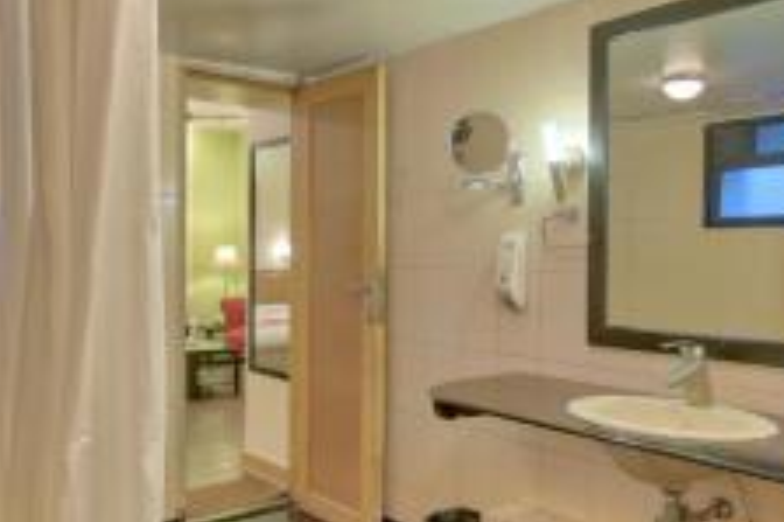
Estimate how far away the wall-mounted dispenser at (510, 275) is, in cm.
266.7
